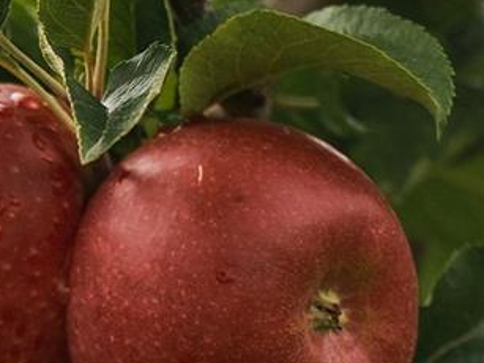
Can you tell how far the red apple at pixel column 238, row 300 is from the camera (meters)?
0.484 metres.

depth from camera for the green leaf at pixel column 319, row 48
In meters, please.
0.502 metres.

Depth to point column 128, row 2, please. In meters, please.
0.545 metres.

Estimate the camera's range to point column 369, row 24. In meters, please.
0.511 metres.

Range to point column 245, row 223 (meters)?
0.488 metres.

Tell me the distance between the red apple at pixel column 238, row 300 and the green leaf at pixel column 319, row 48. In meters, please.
0.058 metres.

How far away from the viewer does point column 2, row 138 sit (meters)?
0.522 metres.

